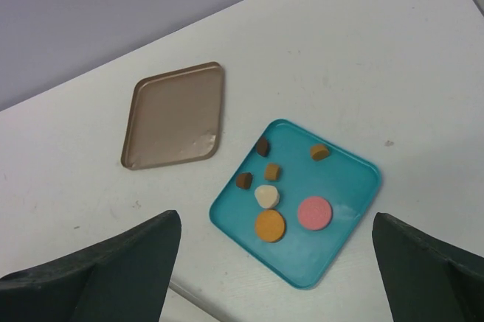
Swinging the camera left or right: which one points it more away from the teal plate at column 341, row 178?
left
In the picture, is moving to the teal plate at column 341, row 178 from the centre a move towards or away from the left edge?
away from
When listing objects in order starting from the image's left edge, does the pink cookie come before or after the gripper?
after
